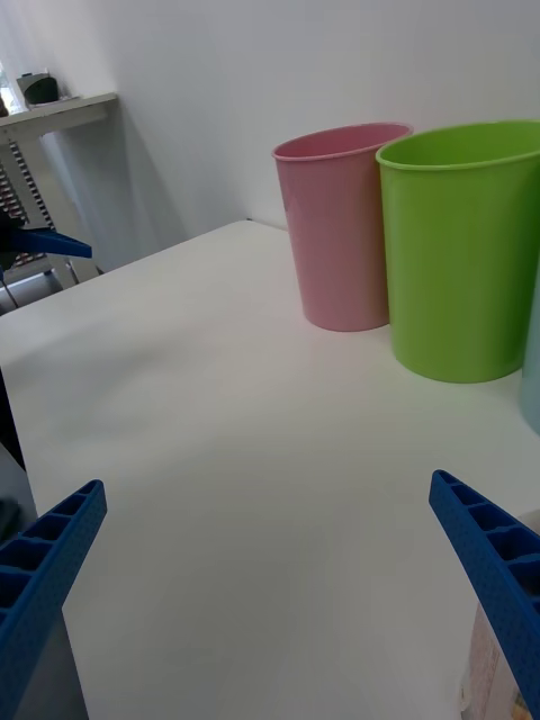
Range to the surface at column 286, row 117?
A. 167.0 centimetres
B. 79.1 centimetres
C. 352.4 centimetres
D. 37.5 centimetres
B
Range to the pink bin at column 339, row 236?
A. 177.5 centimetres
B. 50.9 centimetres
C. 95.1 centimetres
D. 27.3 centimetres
B
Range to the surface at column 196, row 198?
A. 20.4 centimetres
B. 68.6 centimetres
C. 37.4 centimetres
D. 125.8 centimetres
D
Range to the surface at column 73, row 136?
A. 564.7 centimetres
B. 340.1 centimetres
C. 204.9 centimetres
C
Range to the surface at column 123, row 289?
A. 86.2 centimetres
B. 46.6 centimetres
A
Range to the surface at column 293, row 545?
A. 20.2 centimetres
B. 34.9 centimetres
B
